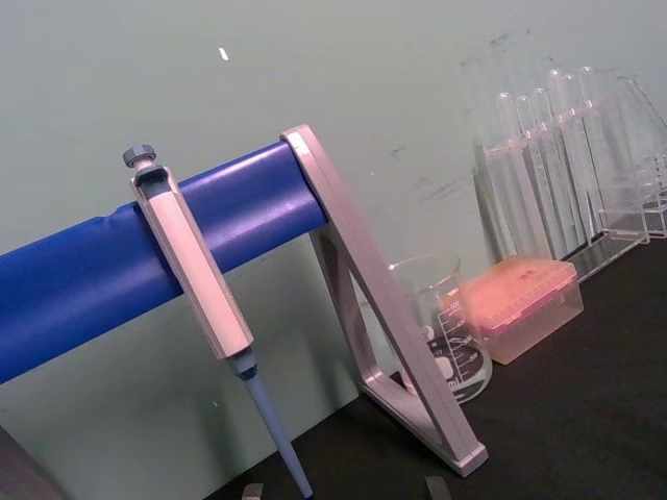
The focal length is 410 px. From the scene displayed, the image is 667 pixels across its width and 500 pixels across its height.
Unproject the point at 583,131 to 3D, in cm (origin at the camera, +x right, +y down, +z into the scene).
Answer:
(37.8, -17.1, 62.1)

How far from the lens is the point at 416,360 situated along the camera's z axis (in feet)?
1.118

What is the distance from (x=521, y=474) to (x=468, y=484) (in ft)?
0.150

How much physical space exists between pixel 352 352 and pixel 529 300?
21.9cm

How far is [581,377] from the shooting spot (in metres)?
0.421

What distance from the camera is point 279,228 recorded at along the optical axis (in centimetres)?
29.4

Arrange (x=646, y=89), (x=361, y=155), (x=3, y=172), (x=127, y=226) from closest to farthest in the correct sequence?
(x=127, y=226), (x=3, y=172), (x=361, y=155), (x=646, y=89)

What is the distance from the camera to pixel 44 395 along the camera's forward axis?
1.300 feet

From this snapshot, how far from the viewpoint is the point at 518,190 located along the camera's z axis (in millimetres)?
595

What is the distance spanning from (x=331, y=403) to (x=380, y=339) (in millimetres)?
104

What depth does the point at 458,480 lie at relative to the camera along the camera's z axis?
363 millimetres

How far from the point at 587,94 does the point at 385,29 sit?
350 mm

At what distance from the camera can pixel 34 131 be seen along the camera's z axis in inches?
15.07

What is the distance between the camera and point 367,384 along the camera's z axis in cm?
49.3

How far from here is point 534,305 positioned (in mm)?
487

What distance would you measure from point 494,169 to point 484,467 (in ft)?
1.296

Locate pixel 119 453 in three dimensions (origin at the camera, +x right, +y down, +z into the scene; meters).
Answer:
(-0.227, 0.221, 0.428)

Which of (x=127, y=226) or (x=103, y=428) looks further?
(x=103, y=428)

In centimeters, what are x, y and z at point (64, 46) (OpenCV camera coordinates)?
(-25.7, -18.7, 38.5)

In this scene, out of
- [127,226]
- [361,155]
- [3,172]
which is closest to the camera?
[127,226]

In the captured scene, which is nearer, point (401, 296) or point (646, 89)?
point (401, 296)

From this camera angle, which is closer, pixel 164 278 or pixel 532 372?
pixel 164 278

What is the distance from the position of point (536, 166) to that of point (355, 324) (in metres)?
0.363
